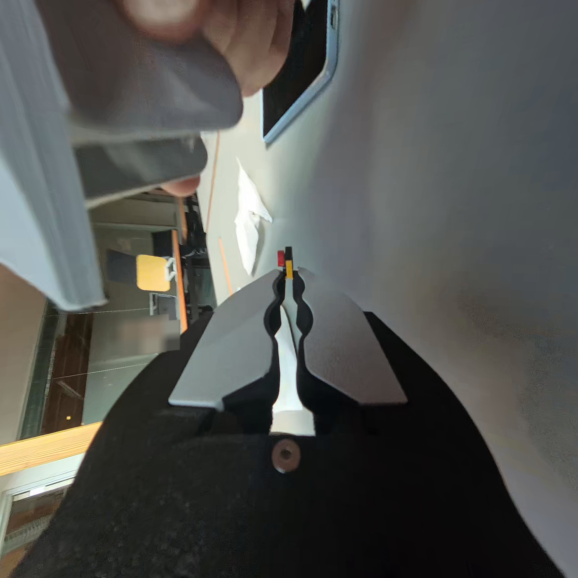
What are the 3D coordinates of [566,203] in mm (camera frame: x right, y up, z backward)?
(105, 32, -91)

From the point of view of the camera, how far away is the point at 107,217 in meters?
4.722

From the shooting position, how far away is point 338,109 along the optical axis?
0.203 metres

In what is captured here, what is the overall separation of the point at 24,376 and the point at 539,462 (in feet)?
15.000

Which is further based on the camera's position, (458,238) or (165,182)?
(458,238)

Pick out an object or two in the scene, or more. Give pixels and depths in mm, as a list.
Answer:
- phone (300, 78): 237 mm
- grey table (453, 219): 127 mm

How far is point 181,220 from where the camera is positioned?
7.852 feet

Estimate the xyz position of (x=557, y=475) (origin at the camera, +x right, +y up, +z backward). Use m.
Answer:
(0.106, -0.074, -0.095)

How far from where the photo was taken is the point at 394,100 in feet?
0.508

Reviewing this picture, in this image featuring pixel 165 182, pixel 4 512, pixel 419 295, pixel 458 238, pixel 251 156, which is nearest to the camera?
pixel 165 182

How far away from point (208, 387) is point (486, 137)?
15.7 cm

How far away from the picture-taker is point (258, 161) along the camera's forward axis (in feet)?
1.210

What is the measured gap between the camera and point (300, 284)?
0.376ft

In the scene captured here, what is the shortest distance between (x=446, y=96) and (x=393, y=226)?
70 millimetres

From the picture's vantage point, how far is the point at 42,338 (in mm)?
3372

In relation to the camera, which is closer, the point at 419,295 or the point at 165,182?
the point at 165,182

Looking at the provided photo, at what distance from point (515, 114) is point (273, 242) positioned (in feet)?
0.853

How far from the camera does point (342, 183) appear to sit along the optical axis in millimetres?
203
